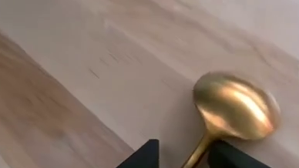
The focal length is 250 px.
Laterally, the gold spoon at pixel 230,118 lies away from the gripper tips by 17 mm to the right.
